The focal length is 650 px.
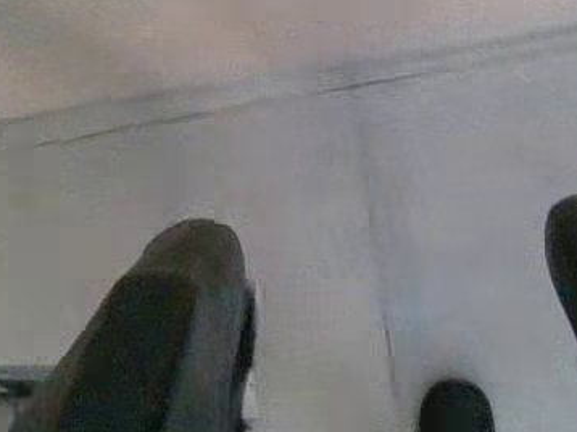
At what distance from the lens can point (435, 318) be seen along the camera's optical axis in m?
0.620

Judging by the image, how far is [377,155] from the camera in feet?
2.067

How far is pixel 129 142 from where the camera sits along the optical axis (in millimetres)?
678

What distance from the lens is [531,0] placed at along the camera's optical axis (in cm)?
58.3

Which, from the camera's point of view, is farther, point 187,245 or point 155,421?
point 187,245

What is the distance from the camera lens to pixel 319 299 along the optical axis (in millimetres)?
645

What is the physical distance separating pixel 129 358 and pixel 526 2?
610mm

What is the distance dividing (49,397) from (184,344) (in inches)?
0.53

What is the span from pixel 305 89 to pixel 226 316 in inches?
22.46

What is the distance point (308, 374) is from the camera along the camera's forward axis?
0.645 metres

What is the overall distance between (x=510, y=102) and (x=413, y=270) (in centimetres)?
18.5

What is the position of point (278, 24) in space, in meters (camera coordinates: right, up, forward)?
(-0.011, 0.187, 0.622)

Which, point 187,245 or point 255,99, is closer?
point 187,245

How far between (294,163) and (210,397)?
22.72 inches

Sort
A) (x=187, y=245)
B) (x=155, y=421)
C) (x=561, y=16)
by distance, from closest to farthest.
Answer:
(x=155, y=421)
(x=187, y=245)
(x=561, y=16)

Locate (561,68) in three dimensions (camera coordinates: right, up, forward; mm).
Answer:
(254, 138, 584)

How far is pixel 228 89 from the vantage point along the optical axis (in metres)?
0.653

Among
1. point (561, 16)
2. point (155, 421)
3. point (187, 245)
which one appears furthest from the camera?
point (561, 16)

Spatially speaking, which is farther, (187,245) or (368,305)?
(368,305)

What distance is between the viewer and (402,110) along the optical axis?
2.039 feet

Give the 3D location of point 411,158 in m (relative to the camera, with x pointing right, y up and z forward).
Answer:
(0.120, 0.057, 0.623)

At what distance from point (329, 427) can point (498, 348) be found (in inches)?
7.15

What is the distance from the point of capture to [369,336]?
634 mm
